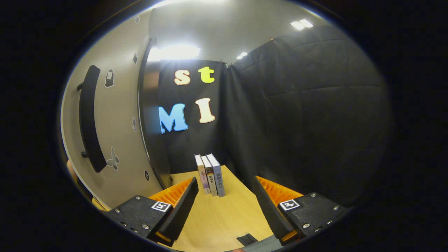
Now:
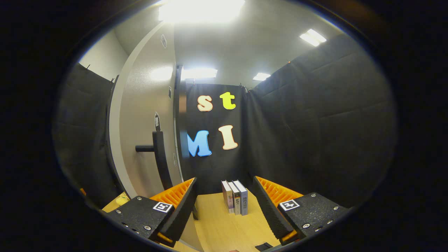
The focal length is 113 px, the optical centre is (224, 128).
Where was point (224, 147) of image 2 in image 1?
[201, 120]
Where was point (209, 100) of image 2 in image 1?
[187, 74]
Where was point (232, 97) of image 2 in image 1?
[211, 71]
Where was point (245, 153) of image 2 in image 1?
[223, 126]
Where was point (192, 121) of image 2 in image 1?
[168, 95]
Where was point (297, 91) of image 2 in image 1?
[278, 64]
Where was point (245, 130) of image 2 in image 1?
[223, 103]
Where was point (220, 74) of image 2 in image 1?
[201, 51]
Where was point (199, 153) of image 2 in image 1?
[175, 127]
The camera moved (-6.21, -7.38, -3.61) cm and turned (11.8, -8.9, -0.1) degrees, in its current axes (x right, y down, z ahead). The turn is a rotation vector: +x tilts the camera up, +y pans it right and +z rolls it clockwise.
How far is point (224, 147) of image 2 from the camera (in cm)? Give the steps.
Match in image 1: (201, 120)
Lens distortion: small
Corrected for the turn = (201, 120) rotated by (-11.8, 8.9, 0.1) degrees = (219, 143)
Shift in x = 219 − 224 = -5 px, too small to triangulate
Estimated depth ≈ 117.4 cm
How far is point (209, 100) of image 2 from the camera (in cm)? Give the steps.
Match in image 1: (187, 74)
Lens distortion: too large to triangulate
Estimated depth ≈ 130.9 cm
